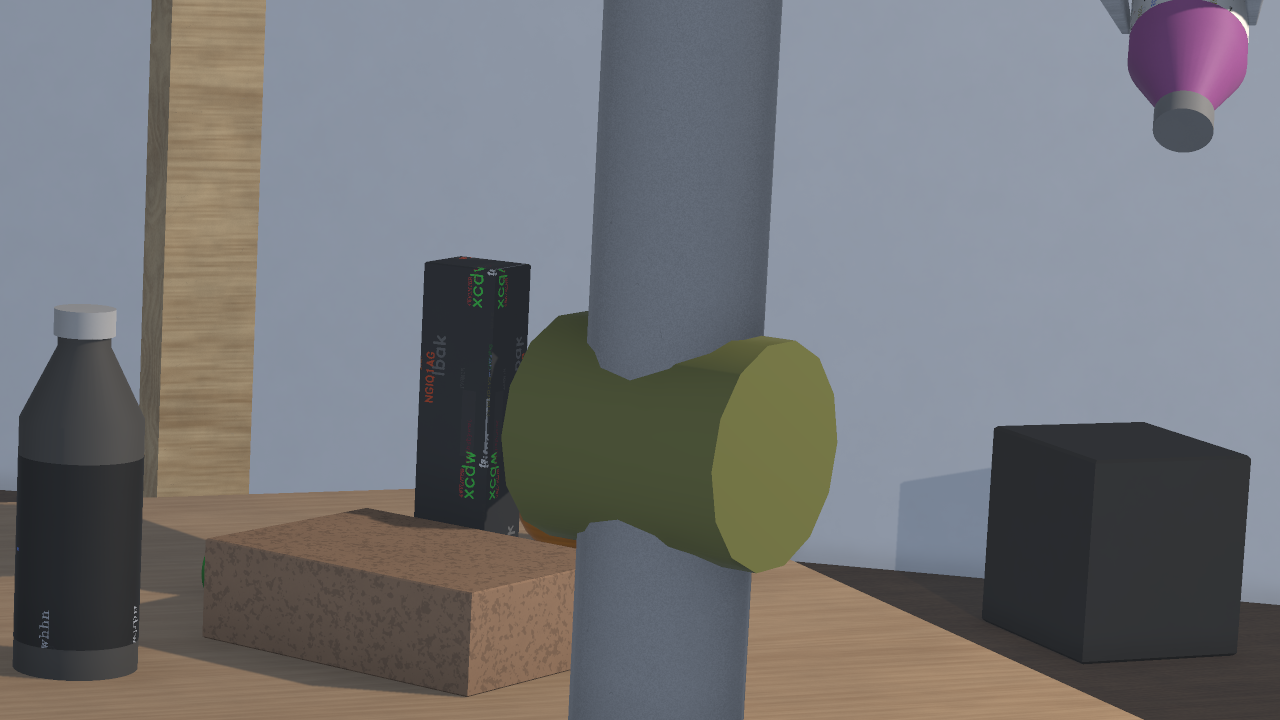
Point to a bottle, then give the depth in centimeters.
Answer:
(1187, 64), 191.7 centimeters

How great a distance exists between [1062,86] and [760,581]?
3314 millimetres

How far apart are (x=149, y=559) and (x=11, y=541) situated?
0.088m

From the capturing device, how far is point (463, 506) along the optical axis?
2.045 m

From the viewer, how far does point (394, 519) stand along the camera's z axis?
203.2 centimetres

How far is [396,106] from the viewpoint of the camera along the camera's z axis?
5.609m

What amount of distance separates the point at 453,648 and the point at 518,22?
3739 millimetres

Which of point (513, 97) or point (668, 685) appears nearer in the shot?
point (668, 685)

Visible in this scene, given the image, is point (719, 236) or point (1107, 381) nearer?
point (719, 236)

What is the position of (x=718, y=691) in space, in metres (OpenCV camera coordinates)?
(0.033, 0.137, 1.598)

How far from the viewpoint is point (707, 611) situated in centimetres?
158.9

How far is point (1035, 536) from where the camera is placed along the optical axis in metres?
5.105

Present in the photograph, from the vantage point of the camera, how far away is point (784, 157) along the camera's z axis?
18.050ft

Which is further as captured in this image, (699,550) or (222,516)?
(222,516)

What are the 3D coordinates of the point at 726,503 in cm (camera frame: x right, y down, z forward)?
(3.5, 5.8, 155.4)

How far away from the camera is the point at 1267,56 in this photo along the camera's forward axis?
5.343m

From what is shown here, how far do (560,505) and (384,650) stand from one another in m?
0.323

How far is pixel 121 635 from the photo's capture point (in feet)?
6.136
